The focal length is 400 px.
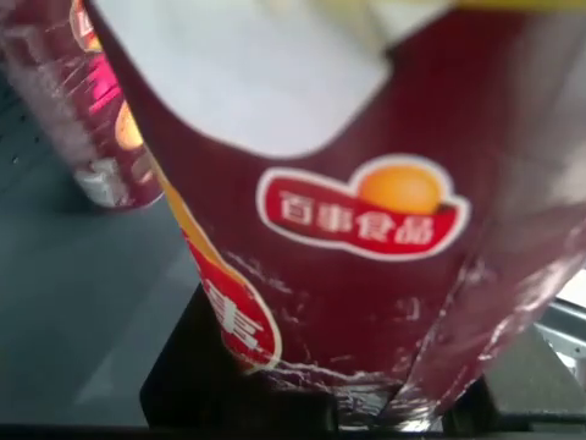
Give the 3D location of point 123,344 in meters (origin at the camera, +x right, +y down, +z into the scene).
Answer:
(-0.111, 0.082, 0.265)

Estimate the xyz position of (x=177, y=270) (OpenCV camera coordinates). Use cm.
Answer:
(-8.6, 3.8, 30.1)

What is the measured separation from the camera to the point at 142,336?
268 mm

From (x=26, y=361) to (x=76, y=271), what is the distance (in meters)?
0.06

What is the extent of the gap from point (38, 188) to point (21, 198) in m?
0.01

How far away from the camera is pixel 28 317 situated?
27.1 centimetres

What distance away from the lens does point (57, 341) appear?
0.867ft

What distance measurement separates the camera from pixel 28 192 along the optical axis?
32.2cm

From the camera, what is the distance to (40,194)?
32.2cm

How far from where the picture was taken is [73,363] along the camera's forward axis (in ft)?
0.84

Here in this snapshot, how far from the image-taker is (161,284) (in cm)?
29.1

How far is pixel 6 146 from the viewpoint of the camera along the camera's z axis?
0.31 meters

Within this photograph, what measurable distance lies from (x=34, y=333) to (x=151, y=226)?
105 mm

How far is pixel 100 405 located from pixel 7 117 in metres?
0.21

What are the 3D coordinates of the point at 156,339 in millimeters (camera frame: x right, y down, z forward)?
(-91, 80, 269)

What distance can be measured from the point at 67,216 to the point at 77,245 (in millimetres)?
28

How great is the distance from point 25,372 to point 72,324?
0.122ft

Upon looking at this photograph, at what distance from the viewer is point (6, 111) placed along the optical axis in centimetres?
29.5
